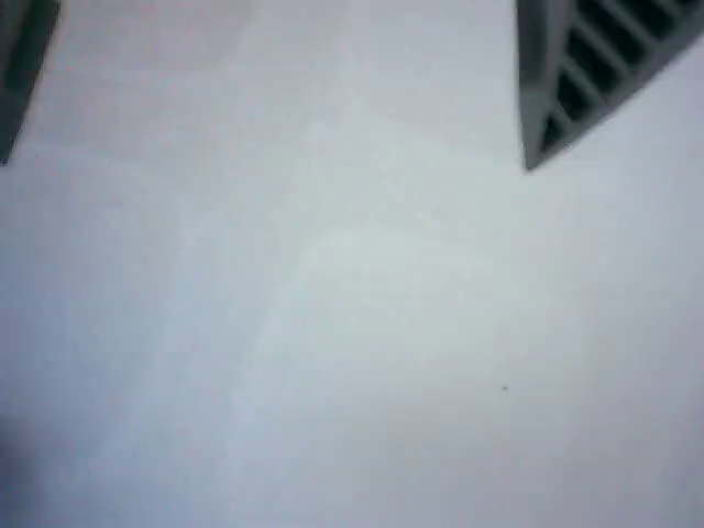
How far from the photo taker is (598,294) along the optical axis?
0.20 meters

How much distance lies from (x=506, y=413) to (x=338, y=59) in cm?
15.2

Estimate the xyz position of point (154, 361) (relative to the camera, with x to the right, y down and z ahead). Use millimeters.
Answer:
(-78, 39, 198)

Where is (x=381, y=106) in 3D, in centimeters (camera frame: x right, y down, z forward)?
(1.1, -5.8, 18.4)

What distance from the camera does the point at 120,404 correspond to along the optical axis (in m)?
0.20

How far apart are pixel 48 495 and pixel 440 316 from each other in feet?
0.58

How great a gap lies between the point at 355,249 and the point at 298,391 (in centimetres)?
6.2

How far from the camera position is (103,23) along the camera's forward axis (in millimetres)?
179

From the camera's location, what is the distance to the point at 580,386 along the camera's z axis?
0.20m

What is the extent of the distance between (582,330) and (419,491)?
3.67 inches

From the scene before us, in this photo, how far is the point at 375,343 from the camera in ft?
0.65

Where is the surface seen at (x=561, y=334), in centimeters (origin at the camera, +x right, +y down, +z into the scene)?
(8.3, 2.8, 19.8)

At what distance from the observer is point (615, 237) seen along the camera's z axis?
19.2 centimetres

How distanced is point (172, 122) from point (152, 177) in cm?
2.2

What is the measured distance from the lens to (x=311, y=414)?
7.94 inches

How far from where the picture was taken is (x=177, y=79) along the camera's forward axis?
18.2 centimetres

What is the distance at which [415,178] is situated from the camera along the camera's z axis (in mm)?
188
